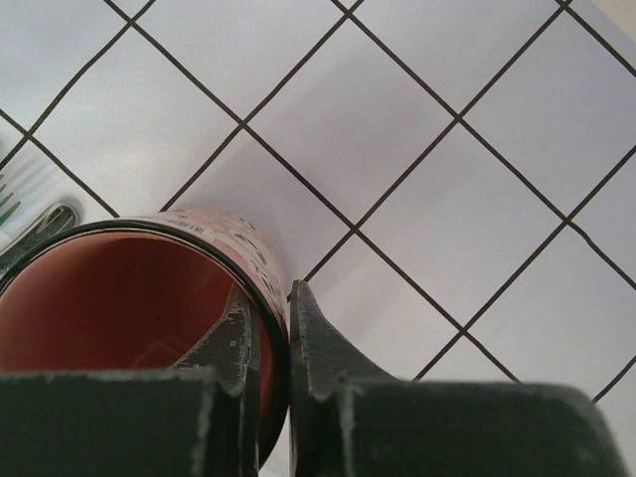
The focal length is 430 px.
(1) How far into the scene is the point at (269, 166), counting from the camera? Reply in plain English.
Solution: About 23.0 cm from the camera.
(2) How far into the scene is the mug at (106, 308), counting from the camera? Reply in plain English.
Solution: About 14.7 cm from the camera.
(3) How far into the scene is the point at (445, 74), counting from the camera? Reply in plain English.
Solution: About 23.6 cm from the camera.
(4) How far into the scene is the point at (93, 352), counting from the camera? Reply in plain English.
Solution: About 13.9 cm from the camera.
(5) How far into the scene is the point at (464, 347), counting from the camera? Reply in plain English.
Solution: About 24.2 cm from the camera.
(6) How far into the scene is the point at (14, 287), counting from the camera? Reply in plain English.
Solution: About 10.6 cm from the camera.
